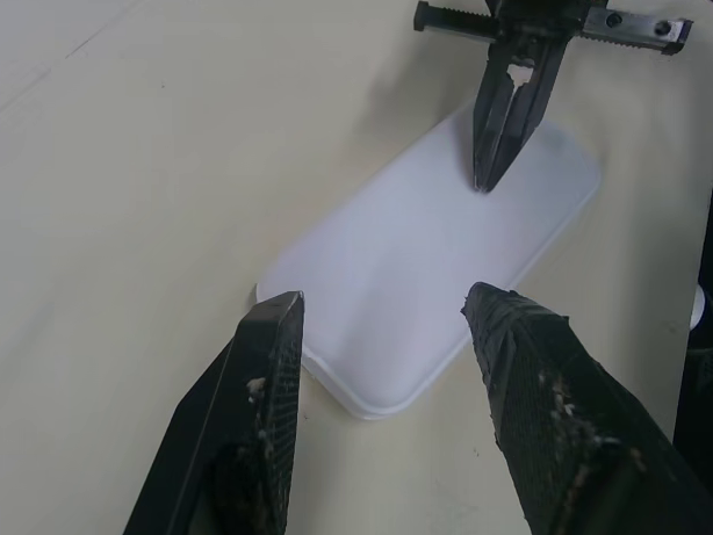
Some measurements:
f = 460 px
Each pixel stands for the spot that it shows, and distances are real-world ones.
### how far away is point column 396, row 260 from point column 494, row 397
Write numbers in words.
Twelve centimetres.

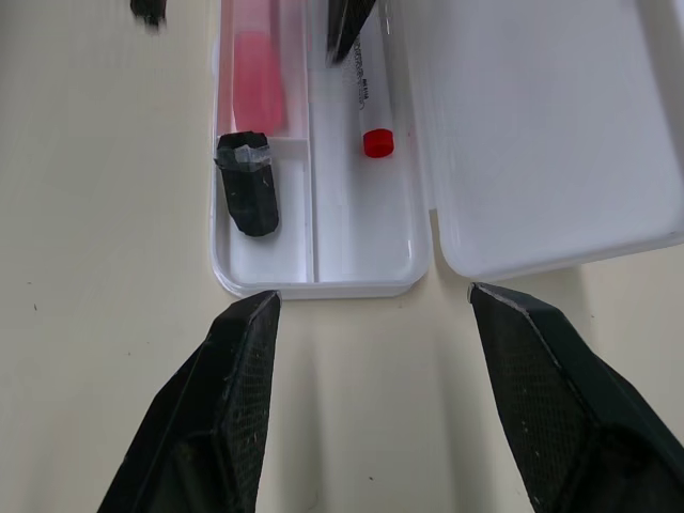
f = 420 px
### how far away is the small black block at pixel column 247, row 182 from the red marker at pixel column 369, row 102
Write numbers in words.
Seven centimetres.

